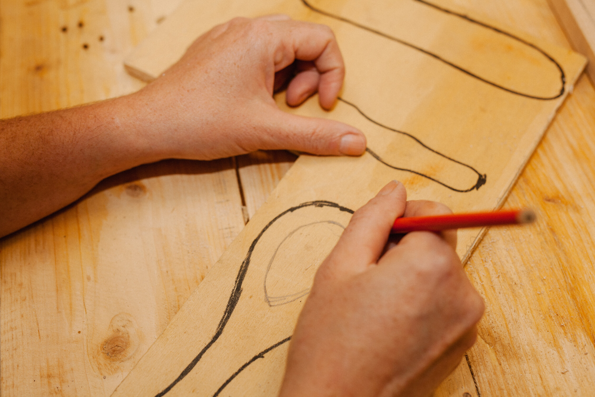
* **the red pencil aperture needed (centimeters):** 0.8
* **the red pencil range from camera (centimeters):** 27.9
